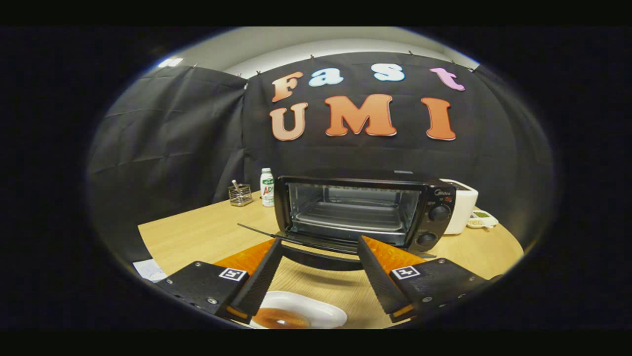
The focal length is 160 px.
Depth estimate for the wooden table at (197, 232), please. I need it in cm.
roughly 35.7 centimetres
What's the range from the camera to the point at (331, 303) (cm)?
roughly 16.6 centimetres
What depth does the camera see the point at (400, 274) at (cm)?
roughly 6.9 centimetres
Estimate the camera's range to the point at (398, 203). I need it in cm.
roughly 40.9 centimetres
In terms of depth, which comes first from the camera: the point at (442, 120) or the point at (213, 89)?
the point at (442, 120)
